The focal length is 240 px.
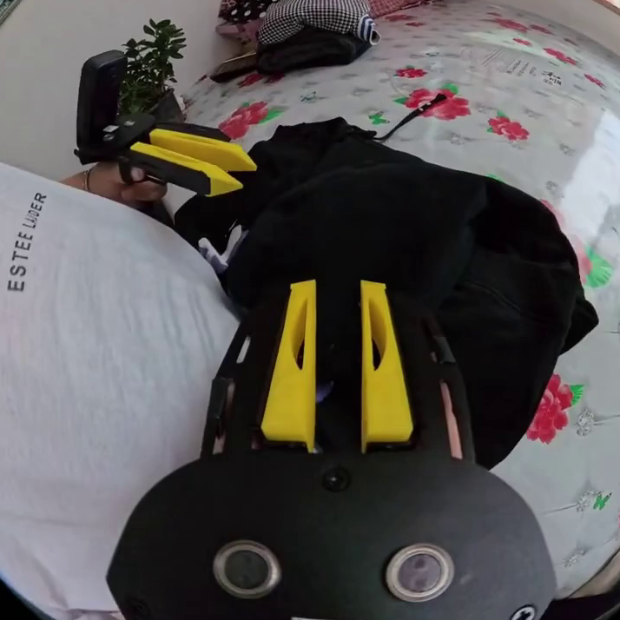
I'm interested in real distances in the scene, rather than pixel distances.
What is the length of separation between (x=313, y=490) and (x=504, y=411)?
0.874 feet

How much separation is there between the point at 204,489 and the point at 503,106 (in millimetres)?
815

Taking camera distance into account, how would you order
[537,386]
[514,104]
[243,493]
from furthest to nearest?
[514,104], [537,386], [243,493]

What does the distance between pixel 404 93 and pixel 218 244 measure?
0.637 meters

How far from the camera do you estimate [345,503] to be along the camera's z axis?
0.043 meters

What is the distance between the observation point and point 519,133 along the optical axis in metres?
0.326

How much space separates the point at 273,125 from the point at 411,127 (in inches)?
16.53

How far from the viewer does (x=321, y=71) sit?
64.8 cm

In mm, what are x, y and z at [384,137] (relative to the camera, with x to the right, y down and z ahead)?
(159, -377, 438)

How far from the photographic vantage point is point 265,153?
1.437 ft

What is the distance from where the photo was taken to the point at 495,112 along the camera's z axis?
14.18 inches

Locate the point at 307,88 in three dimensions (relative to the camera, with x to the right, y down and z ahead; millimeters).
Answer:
(-23, -760, 630)

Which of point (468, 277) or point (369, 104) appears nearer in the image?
point (468, 277)

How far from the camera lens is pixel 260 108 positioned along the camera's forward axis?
27.03 inches

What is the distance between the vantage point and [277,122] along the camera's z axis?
0.613 m

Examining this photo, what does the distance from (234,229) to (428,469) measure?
47.9 cm

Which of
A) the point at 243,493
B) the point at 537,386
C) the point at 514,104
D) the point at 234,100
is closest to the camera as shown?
the point at 243,493

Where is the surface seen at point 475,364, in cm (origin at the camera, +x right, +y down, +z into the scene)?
(17.7, 6.2, 22.4)

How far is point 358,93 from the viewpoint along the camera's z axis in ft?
1.751

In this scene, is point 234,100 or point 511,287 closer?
point 511,287

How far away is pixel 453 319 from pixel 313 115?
66.4 centimetres

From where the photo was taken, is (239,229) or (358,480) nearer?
(358,480)

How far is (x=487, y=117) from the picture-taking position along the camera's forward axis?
0.365m
